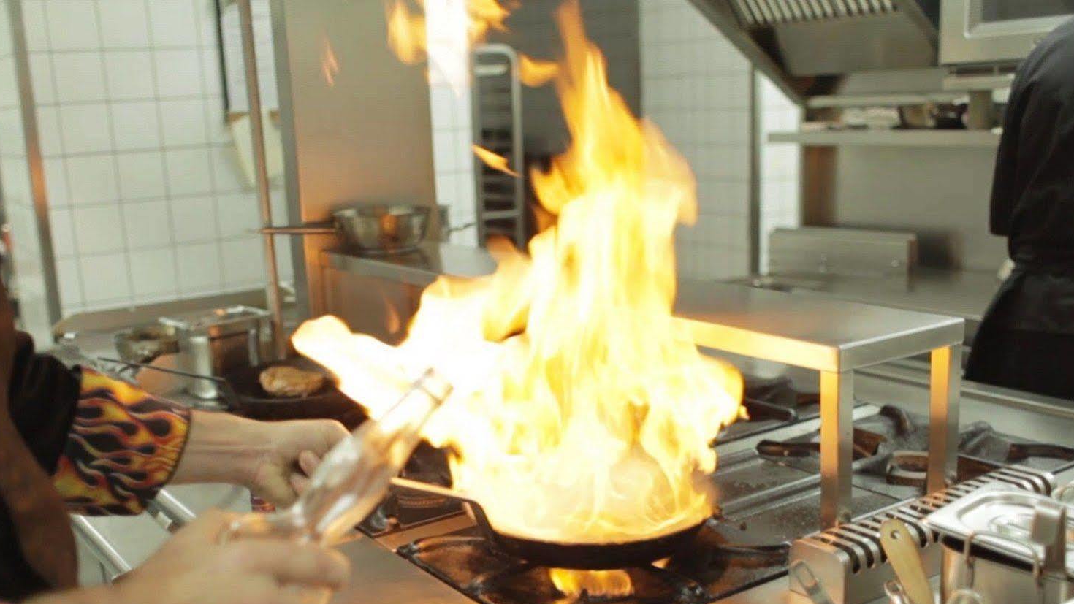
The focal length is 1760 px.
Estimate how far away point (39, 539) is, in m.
1.447
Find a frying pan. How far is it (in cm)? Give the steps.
Pixel: (568, 548)
Opposite edges: (396, 483), (691, 542)
Apparent size = √((691 - 396)² + (542 - 483)²) = 301 px
Actual size ≈ 32.0 cm
Depth = focal length · actual size / apparent size = 1760 · 32.0 / 301 = 187.1 cm
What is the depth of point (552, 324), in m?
2.214
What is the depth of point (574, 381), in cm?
218.5
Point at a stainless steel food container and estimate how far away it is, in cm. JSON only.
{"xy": [1021, 561], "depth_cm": 162.1}
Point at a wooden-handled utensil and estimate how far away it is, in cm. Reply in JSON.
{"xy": [918, 591], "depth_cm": 170.2}
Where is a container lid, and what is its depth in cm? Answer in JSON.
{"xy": [1017, 520], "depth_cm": 169.9}
